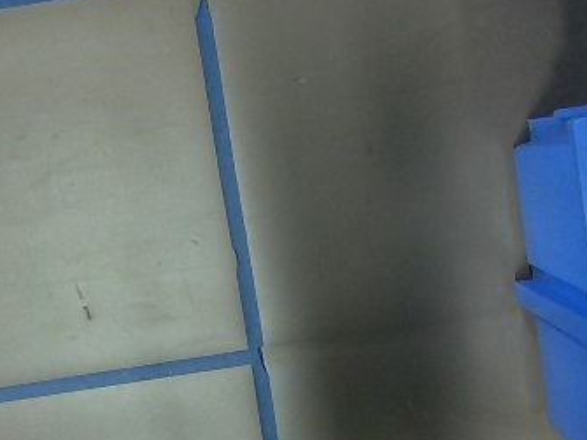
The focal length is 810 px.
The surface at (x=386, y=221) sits 497 mm from the camera.
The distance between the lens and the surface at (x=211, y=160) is 489 mm.
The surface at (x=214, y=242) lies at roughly 496 mm from the camera.
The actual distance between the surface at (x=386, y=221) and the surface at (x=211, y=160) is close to 113 mm.
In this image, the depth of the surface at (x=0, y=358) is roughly 504 mm.
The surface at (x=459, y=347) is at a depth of 510 mm.
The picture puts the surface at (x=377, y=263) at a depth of 501 mm.
